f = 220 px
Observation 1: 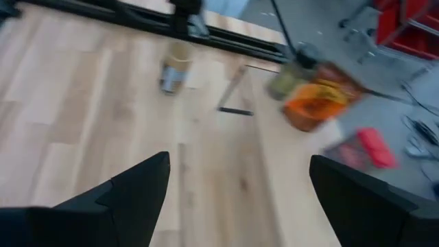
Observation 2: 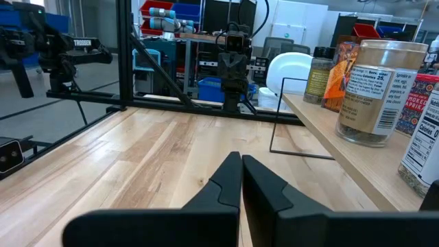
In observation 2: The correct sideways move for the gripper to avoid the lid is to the left.
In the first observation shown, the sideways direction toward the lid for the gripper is right.
